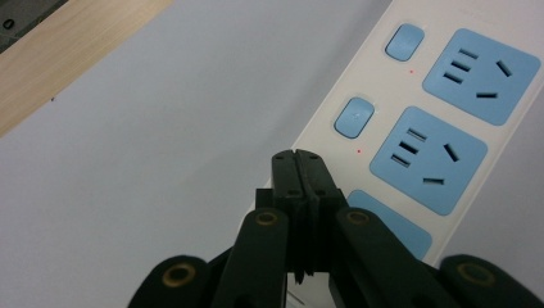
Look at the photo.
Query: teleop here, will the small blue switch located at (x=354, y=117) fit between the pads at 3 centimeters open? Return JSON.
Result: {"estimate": true}
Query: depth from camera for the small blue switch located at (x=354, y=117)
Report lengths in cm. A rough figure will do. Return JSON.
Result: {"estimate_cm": 12}
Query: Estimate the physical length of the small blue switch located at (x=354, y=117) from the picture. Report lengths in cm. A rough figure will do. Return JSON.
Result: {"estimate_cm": 2}
